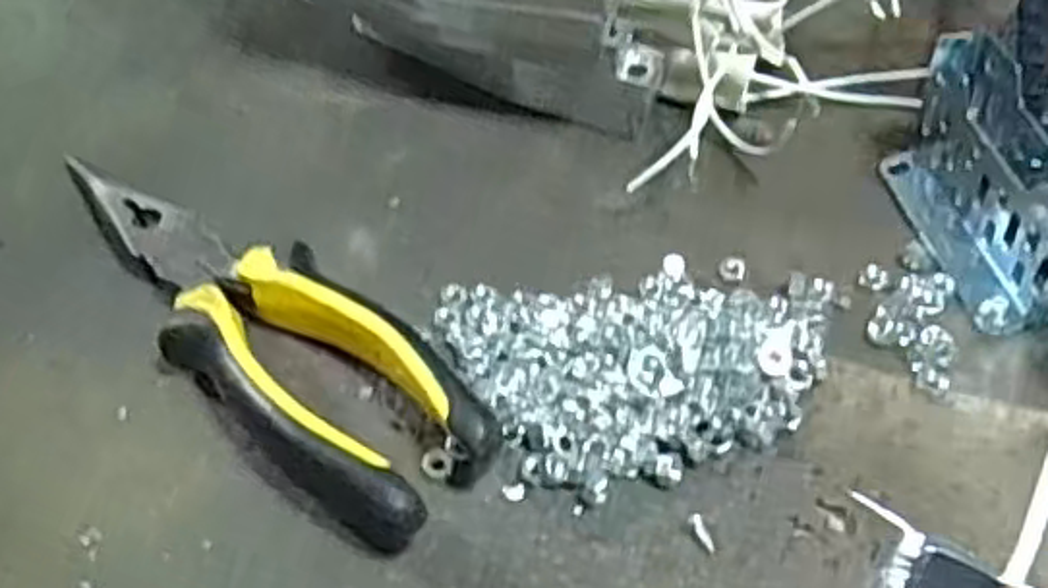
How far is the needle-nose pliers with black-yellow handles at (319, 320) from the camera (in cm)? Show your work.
Edges: (66, 163), (427, 511)
Actual size ~ 14.5 cm
Size in the image = sqrt((427 - 66)**2 + (511 - 163)**2) = 501 px
Focal length ~ 1100 px
Depth = focal length * actual size / size in the image = 1100 * 14.5 / 501 = 31.8 cm
